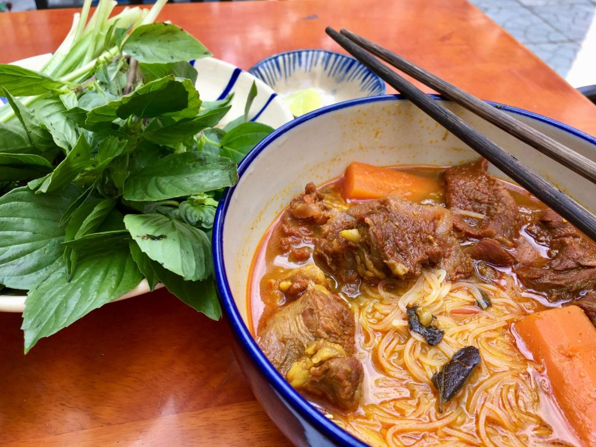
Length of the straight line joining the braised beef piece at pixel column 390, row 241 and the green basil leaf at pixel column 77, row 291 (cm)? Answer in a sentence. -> From the braised beef piece at pixel column 390, row 241 to the green basil leaf at pixel column 77, row 291 it is 13.5 cm.
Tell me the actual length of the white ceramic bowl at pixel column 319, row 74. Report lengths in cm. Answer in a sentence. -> Taking its longest dimension, the white ceramic bowl at pixel column 319, row 74 measures about 8.9 cm.
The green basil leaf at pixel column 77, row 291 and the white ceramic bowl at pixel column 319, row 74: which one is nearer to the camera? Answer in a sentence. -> Of the green basil leaf at pixel column 77, row 291 and the white ceramic bowl at pixel column 319, row 74, the camera is closer to the green basil leaf.
